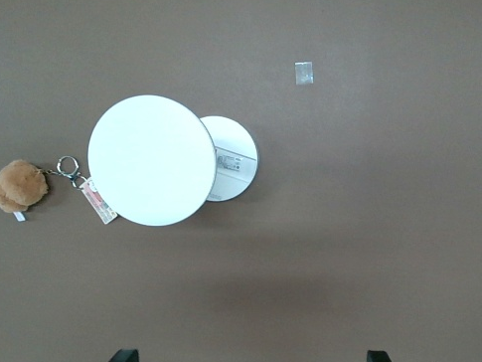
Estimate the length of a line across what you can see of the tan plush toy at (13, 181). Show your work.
Physical size ≈ 5.9 cm
Opposite edges: (5, 167), (29, 205)
Size in pixels = √((29 − 5)² + (205 − 167)²) = 45 px
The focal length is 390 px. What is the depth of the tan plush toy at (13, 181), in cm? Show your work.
Depth = focal length × physical size ÷ size in pixels = 390 × 5.9 ÷ 45 = 51.1 cm
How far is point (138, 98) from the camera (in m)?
0.336
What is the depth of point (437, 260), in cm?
59.1
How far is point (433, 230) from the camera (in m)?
0.583
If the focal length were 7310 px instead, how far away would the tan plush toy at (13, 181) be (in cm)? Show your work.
Depth = focal length × physical size ÷ size in pixels = 7310 × 5.9 ÷ 45 = 958.4 cm
